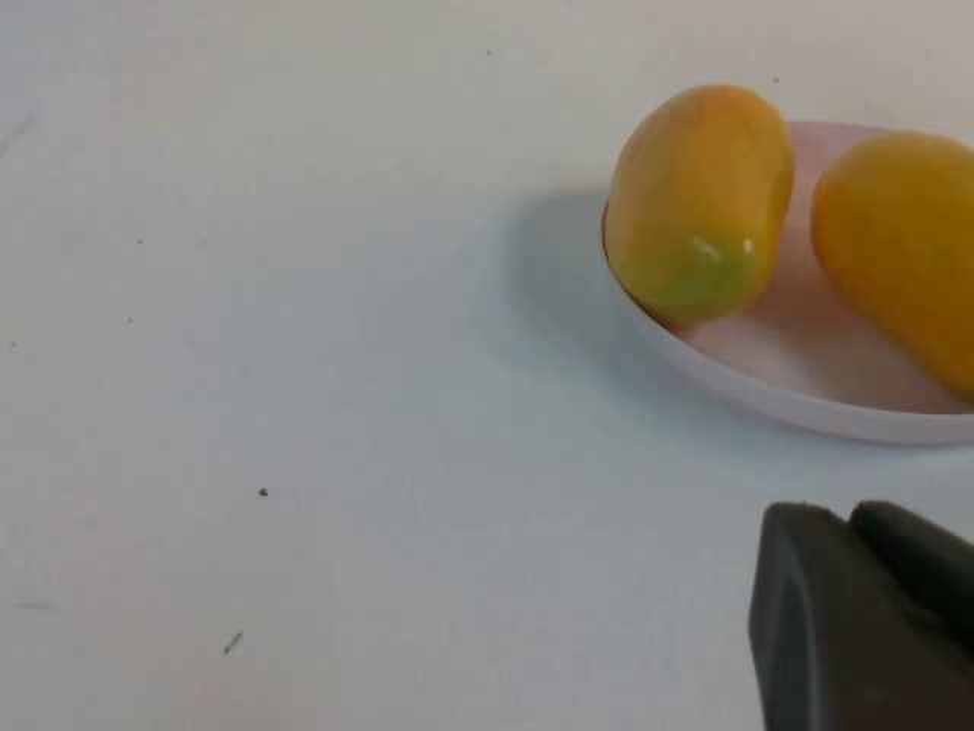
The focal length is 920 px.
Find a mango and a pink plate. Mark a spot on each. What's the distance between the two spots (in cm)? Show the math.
Mango: at (705, 171), depth ≈ 29.2 cm
Pink plate: at (796, 358), depth ≈ 31.8 cm
Difference across the image ≈ 7.0 cm
Depth difference = 31.8 - 29.2 = 2.6 cm
Distance = √(difference across the image² + depth difference²) = √(7.0² + 2.6²) = 7.5 cm
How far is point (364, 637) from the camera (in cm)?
24.5
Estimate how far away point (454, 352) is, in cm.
33.0
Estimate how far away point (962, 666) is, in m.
0.07
